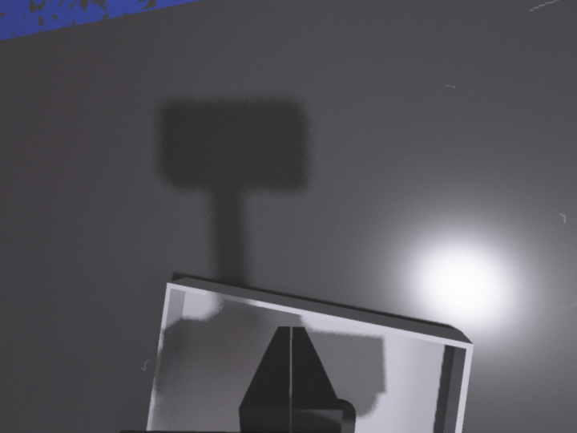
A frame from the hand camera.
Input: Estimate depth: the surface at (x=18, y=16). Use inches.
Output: 8.2 inches
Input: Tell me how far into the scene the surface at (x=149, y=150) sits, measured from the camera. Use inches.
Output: 7.3 inches
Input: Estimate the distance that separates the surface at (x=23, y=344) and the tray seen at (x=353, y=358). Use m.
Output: 0.193 meters
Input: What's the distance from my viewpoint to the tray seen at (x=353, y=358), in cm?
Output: 15.4 centimeters
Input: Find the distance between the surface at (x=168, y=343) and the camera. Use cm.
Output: 16.4 centimeters
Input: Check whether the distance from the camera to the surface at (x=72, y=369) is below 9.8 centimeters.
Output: no
